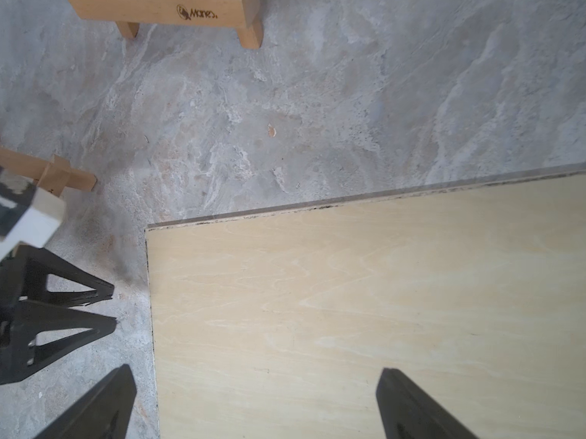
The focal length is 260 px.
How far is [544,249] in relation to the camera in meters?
0.202

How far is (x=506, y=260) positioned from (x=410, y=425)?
0.568 feet

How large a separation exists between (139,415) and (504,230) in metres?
0.384

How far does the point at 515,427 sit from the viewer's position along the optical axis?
198 millimetres

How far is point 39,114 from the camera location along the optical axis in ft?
1.034

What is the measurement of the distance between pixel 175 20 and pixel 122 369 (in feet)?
0.829

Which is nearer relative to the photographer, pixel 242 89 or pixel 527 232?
pixel 527 232

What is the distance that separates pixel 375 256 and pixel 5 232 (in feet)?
0.929

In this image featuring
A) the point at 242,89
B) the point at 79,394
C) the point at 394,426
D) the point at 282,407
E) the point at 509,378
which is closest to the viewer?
the point at 394,426

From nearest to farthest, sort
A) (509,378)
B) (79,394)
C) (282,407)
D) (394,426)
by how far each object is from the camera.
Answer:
(394,426) < (509,378) < (282,407) < (79,394)

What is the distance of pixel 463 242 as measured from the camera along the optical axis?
21.1 centimetres

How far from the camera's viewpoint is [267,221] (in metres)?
0.241

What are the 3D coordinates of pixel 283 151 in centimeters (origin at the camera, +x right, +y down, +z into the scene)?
(-1.2, -5.8, 24.3)

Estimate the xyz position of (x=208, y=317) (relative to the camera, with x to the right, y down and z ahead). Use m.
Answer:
(-0.087, 0.094, 0.248)

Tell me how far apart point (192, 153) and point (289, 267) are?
0.150 metres

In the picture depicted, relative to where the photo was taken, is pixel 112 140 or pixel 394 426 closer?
pixel 394 426

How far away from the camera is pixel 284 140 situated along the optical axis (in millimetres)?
243

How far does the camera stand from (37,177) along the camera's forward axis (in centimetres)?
24.5

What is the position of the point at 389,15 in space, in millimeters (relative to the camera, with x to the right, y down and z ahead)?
(76, -154, 231)

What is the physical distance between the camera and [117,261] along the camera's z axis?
27.7cm

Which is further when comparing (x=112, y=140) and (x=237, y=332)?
(x=112, y=140)

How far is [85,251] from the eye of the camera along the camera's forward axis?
0.945 ft

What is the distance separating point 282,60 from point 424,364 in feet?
0.882
